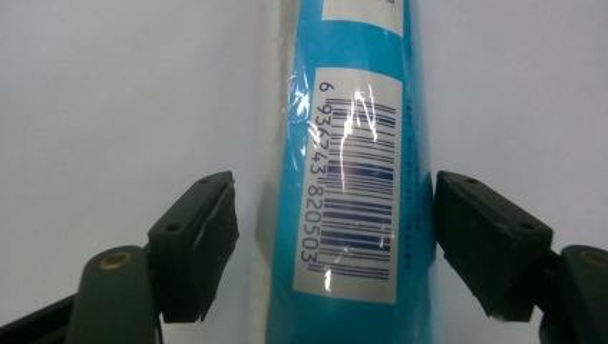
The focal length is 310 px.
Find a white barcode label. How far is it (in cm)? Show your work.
Pixel: (352, 187)
Opposite edges: (343, 299), (358, 71)
Apparent span = sqrt((358 - 343)**2 + (299 - 71)**2) = 228 px
Physical span ~ 5.7 cm
Depth = focal length * physical span / apparent span = 310 * 5.7 / 228 = 7.8 cm
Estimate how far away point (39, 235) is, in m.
0.126
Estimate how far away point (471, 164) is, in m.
0.149
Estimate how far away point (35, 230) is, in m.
0.126
